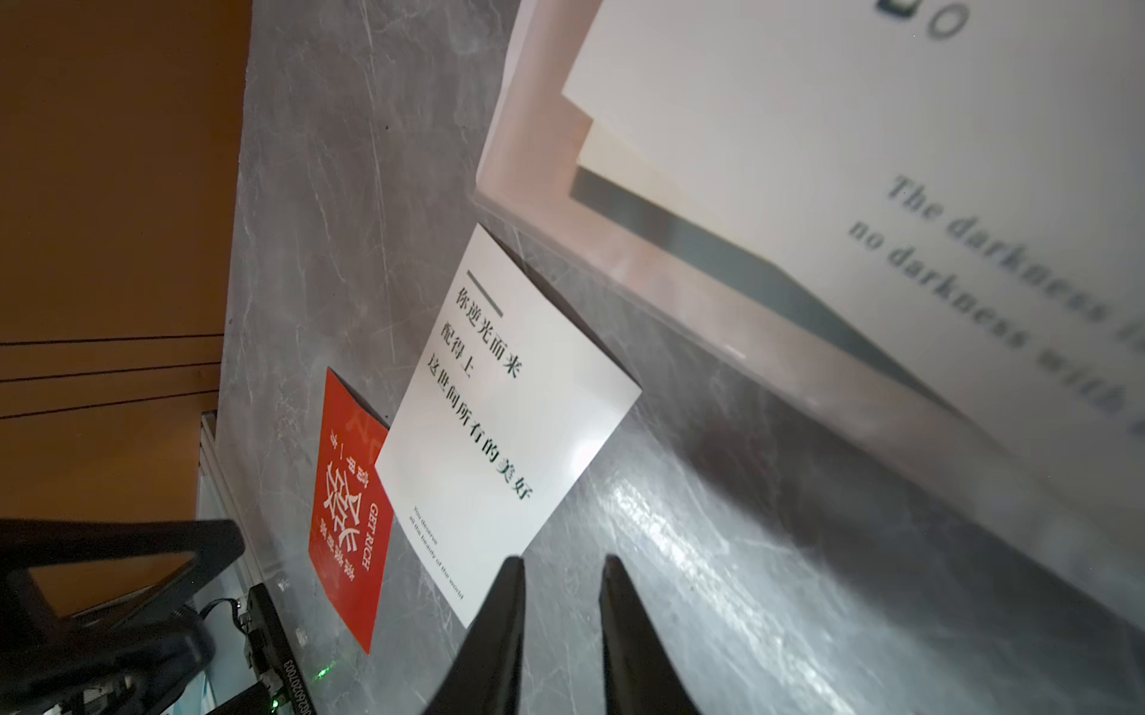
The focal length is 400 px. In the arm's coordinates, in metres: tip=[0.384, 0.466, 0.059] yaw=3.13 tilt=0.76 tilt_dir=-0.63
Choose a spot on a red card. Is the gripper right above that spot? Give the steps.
Red card: pixel (352, 519)
Where the gripper would land: (640, 515)
Gap right in the image ≈ -0.192 m
Gap up in the image ≈ -0.056 m
Image right, in the arm's axes = (cos(yaw), sin(yaw)) = (cos(3.13), sin(3.13)) = (-1.000, 0.012)
Image up, in the arm's axes = (-sin(yaw), cos(yaw)) = (-0.012, -1.000)
Move = gap right × image right + gap up × image up = -0.192 × (-1.000, 0.012) + (-0.056) × (-0.012, -1.000) = (0.193, 0.054) m
Target = tip + move = (0.384, 0.466) + (0.193, 0.054) = (0.577, 0.520) m
Length of the move = √(0.193² + 0.054²) = 0.200 m
Lined up (within 0.02 m)? 0.200 ≥ 0.02, so no
